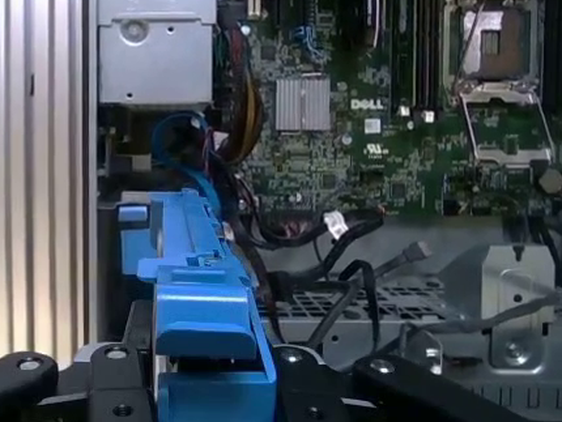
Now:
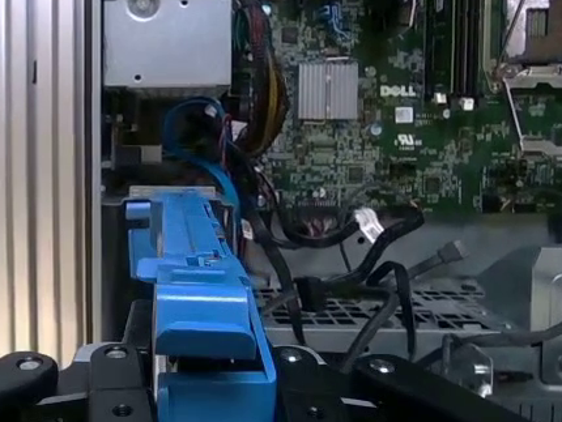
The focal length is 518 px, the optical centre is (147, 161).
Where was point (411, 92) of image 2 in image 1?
[378, 105]
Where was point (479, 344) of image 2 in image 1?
[432, 331]
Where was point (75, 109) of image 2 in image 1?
[70, 120]
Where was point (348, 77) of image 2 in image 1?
[321, 91]
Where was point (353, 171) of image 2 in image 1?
[326, 178]
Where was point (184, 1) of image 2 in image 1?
[171, 29]
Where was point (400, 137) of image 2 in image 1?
[369, 147]
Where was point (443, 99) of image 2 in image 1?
[407, 112]
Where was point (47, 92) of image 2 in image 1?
[44, 103]
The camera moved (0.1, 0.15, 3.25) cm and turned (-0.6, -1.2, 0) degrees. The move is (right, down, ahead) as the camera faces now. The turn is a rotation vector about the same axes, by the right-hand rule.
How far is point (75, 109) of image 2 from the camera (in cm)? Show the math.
Match in image 1: (70, 120)
Lens distortion: small
Without the rotation = (70, 120) rotated by (0.6, 1.2, 0) degrees = (81, 115)
Parallax in x = 81 - 75 = 6 px, too small to triangulate
Estimated depth: about 42.1 cm
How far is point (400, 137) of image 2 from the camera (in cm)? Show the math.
Match in image 1: (369, 147)
Lens distortion: small
Without the rotation = (369, 147) rotated by (0.6, 1.2, 0) degrees = (382, 141)
Parallax in x = 382 - 400 = -18 px
Pixels from centre = 382 - 147 = 235 px
Depth = (focal length * move right - pixels from centre * move ahead) / parallax = (518 * 0.1 - 235 * 3.25) / (-18) = (51.8 - 763.75) / (-18) = -711.95 / (-18) = 39.6 cm
